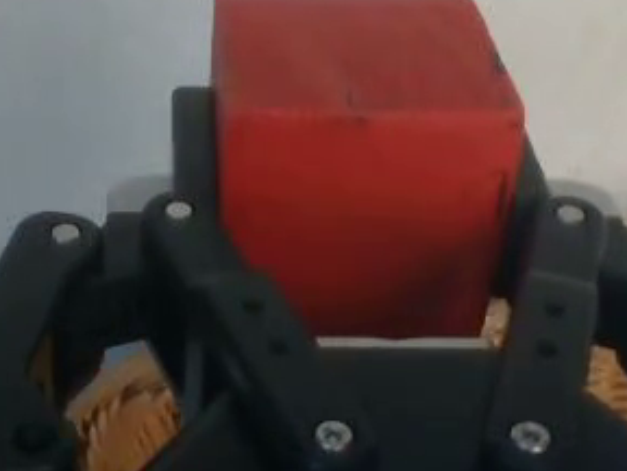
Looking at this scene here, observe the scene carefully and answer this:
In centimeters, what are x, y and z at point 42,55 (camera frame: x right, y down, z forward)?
(-8.0, -5.3, 39.1)

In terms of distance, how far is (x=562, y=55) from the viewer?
0.409 m

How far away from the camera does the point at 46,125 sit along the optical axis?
0.403 meters

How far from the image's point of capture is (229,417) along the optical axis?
0.148m

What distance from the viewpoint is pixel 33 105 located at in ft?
1.310

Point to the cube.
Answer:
(364, 153)

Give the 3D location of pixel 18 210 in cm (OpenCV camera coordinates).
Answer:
(-9.4, -0.8, 41.8)

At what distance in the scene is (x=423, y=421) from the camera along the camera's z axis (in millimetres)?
146

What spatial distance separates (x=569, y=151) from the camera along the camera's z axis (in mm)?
428

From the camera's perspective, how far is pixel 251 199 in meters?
0.192

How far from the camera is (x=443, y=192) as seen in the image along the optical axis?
0.192m
